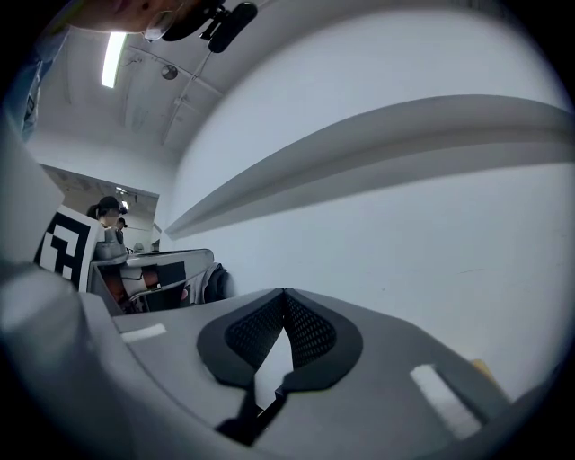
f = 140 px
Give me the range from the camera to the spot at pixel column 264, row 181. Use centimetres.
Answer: 64.7
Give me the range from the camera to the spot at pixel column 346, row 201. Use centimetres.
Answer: 44.7
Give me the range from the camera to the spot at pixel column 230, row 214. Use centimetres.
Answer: 86.3
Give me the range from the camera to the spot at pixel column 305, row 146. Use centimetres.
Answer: 41.9
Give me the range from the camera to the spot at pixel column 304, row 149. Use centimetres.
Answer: 43.2
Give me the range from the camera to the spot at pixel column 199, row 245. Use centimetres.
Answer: 112.5
